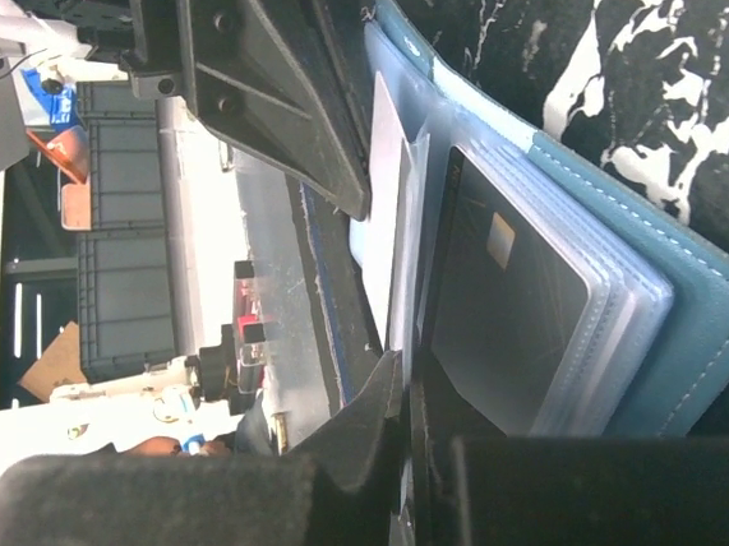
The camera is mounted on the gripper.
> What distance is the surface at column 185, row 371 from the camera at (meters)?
Approx. 1.129 m.
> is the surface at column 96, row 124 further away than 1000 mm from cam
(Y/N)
Y.
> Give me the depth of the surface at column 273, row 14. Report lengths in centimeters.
Approx. 17.1 cm.
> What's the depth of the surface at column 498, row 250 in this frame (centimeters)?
Approx. 14.0 cm.
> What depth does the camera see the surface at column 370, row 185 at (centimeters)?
Approx. 18.2 cm.
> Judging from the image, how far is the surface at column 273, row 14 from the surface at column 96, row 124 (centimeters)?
Approx. 288.6 cm.
